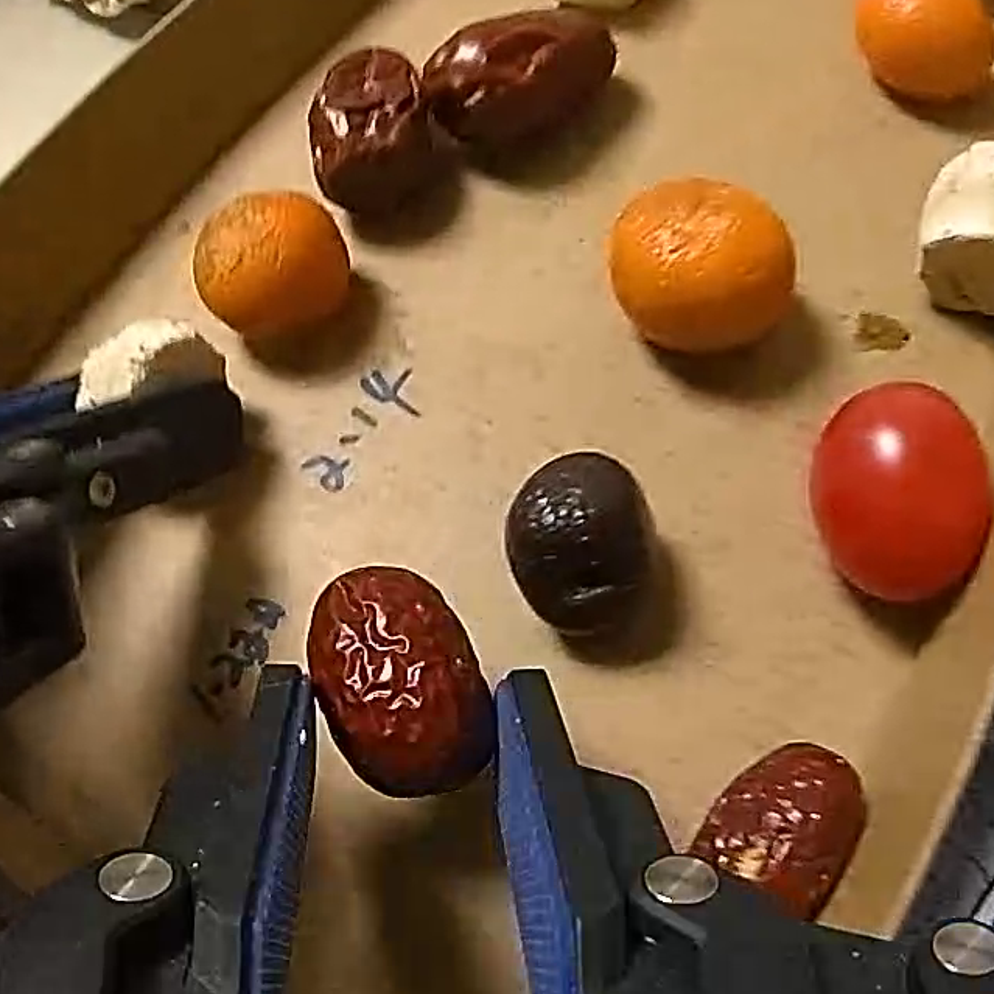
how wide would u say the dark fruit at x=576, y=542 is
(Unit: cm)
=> 2.1 cm
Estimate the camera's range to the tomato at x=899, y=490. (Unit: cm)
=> 12.0 cm
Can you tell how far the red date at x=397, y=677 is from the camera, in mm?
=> 120 mm
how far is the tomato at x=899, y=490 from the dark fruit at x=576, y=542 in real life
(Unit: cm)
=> 4.7 cm
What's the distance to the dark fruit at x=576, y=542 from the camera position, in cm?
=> 13.1 cm
